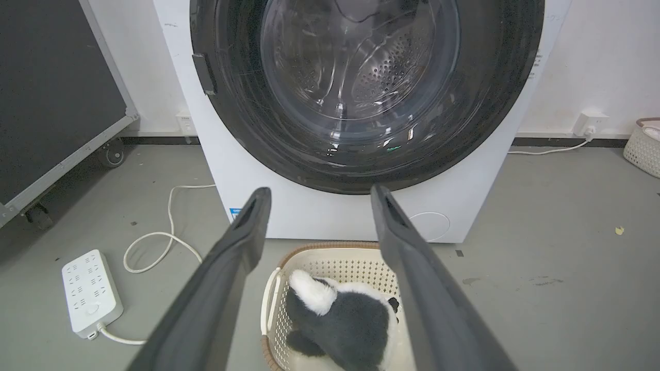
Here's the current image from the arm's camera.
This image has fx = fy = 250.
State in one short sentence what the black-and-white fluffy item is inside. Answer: The black-and-white fluffy item is inside a cream basket.
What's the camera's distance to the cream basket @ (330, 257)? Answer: About 52.3 cm
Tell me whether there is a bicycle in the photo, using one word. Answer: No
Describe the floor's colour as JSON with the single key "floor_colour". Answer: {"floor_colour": "grey"}
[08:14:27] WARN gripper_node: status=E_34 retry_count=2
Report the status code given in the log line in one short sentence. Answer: The status code is E_34.
